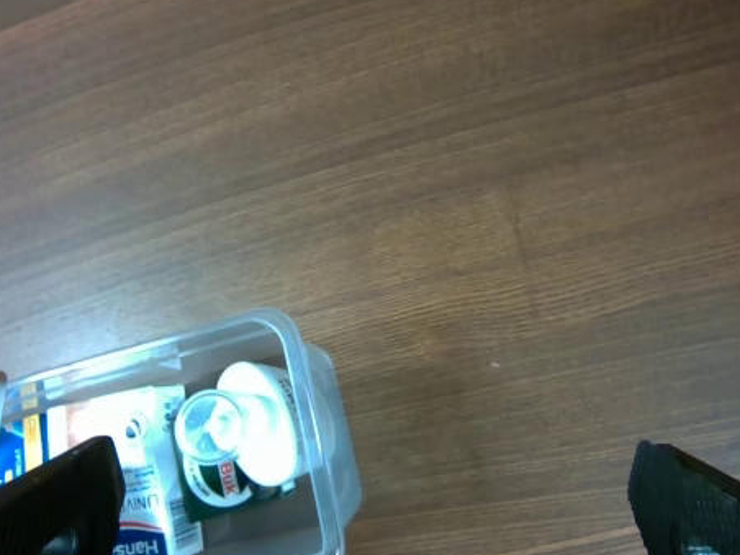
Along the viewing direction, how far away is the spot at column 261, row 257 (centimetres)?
Approximately 37.9 centimetres
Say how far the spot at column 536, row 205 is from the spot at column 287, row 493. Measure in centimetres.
Approximately 24.3 centimetres
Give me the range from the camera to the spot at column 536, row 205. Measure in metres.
Approximately 0.342 metres
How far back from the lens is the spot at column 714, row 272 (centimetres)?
Approximately 31.0 centimetres
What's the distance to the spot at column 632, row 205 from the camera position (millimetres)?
Approximately 329 millimetres
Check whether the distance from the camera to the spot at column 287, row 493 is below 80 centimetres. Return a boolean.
True
